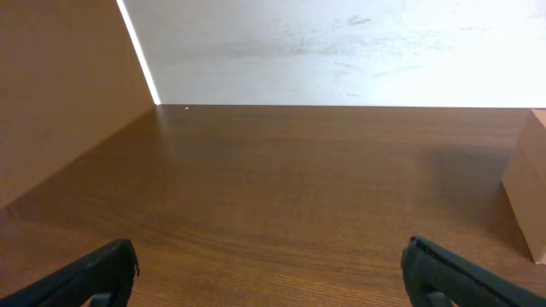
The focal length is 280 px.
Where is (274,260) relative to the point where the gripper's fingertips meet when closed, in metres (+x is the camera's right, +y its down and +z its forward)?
(0.002, 0.079, 0.198)

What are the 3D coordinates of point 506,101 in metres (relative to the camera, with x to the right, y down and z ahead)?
(0.440, -0.099, 0.518)

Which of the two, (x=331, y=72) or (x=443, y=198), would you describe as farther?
(x=331, y=72)

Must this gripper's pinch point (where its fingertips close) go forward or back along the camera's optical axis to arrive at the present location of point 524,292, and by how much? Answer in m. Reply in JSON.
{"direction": "back", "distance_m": 0.037}

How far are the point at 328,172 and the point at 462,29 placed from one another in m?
0.355

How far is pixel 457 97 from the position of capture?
0.538m

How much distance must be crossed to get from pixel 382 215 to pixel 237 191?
7.69 inches

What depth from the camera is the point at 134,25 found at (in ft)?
2.147

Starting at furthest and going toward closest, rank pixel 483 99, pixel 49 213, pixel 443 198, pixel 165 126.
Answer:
1. pixel 165 126
2. pixel 483 99
3. pixel 49 213
4. pixel 443 198

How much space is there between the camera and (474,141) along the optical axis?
0.441 metres

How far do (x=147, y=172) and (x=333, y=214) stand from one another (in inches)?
12.46

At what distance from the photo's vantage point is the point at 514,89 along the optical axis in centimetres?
50.2

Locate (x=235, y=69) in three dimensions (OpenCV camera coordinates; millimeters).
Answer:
(-87, -196, 641)

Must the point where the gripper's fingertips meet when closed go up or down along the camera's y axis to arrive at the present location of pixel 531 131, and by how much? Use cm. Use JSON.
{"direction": "up", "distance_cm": 5.8}

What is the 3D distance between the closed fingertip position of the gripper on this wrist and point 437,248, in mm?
51

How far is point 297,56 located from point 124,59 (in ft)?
1.335

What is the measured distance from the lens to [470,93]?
0.527 metres

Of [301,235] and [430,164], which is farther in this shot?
[430,164]

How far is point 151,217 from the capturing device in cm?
37.2

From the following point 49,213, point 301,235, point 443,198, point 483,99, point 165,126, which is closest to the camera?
point 301,235

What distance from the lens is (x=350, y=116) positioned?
1.854 ft

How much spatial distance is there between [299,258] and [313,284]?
0.106ft

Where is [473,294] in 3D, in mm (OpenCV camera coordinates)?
(46, 33, 64)

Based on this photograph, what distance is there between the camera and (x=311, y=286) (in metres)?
0.265

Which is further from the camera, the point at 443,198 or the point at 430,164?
the point at 430,164

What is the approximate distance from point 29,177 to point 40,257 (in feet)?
0.670

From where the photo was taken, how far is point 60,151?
0.511m
